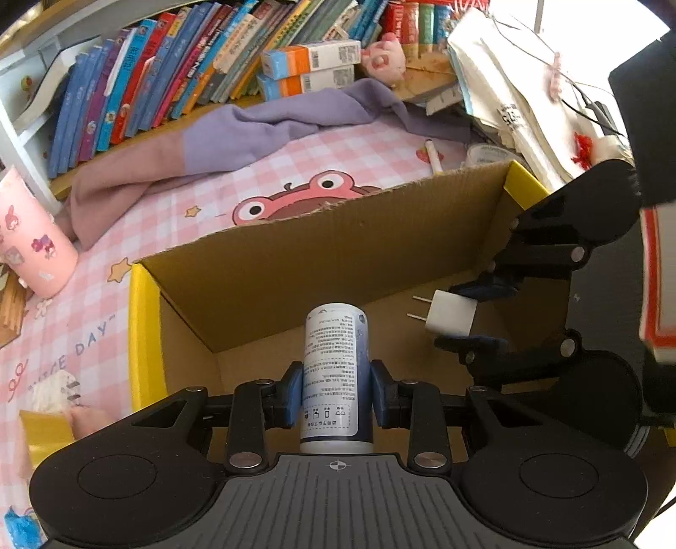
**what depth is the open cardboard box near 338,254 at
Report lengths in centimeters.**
Roughly 18.8 cm.

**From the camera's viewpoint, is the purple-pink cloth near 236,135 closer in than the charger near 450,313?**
No.

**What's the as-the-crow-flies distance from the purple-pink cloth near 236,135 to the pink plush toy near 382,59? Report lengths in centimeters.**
Roughly 24.6 cm.

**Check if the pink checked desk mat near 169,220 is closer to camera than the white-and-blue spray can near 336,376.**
No.

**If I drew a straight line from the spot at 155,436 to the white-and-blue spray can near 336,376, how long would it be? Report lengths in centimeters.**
Roughly 7.8 cm.

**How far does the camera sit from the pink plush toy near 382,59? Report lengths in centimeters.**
Roughly 37.6 cm.

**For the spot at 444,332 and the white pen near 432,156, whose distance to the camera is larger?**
The white pen near 432,156.

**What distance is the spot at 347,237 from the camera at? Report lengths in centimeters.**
Roughly 17.9 cm.

